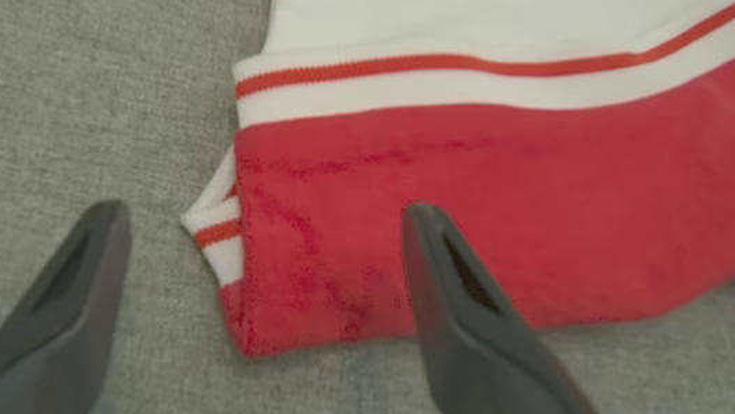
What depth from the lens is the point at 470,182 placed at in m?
0.146

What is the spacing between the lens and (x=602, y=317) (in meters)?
0.148

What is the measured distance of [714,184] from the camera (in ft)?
0.537

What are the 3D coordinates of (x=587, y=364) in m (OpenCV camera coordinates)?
(0.045, 0.032, 0.150)

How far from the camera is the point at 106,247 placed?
0.089 metres

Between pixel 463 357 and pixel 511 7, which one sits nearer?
pixel 463 357

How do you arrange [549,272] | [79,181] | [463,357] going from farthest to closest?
[549,272], [79,181], [463,357]

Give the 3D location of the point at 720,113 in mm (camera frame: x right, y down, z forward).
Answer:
(82, -22, 173)

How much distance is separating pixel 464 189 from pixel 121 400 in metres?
0.079

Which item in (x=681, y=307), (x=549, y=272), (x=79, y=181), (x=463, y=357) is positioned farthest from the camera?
(x=681, y=307)

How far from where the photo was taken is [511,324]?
8.4cm

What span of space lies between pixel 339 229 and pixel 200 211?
0.089 feet

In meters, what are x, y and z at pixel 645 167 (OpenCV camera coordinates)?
(0.060, -0.009, 0.161)

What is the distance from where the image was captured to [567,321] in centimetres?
14.5

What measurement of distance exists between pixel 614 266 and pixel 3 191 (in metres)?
0.124

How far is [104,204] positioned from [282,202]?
0.134 ft

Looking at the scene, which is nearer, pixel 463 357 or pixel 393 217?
pixel 463 357

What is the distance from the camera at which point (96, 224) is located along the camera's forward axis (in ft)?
0.300

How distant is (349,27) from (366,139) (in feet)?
0.113

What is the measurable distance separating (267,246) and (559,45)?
0.092 m

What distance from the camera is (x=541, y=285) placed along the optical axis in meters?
0.143

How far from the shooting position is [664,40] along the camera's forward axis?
0.603 ft

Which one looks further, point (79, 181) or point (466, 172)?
point (466, 172)
